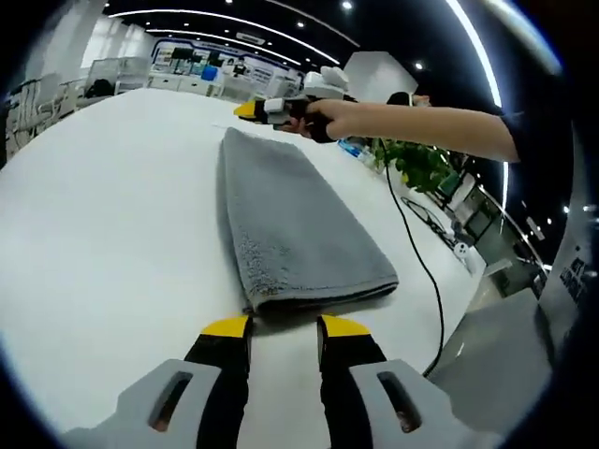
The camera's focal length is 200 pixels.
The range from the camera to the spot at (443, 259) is 425mm.
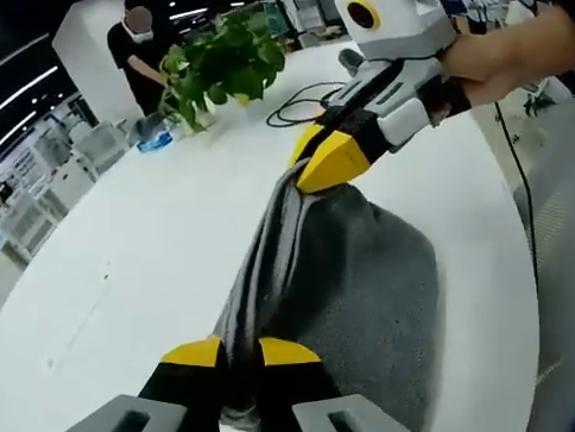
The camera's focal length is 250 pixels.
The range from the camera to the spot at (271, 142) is 505mm.
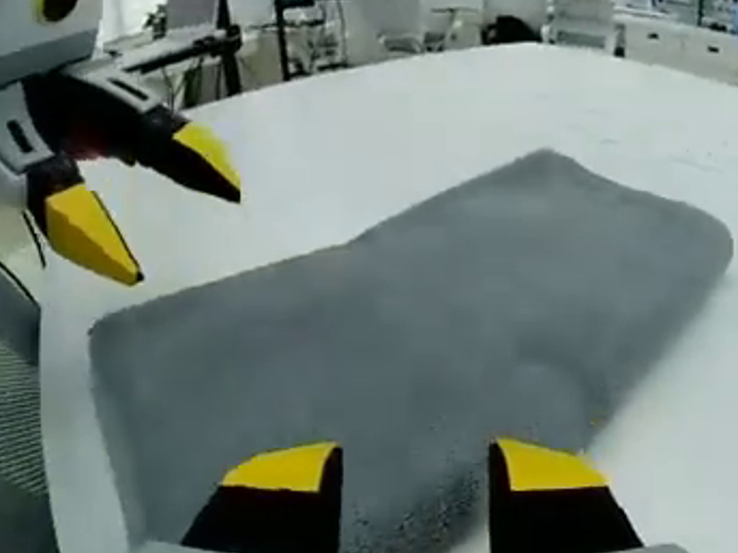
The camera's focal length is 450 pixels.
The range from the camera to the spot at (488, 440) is 155mm.
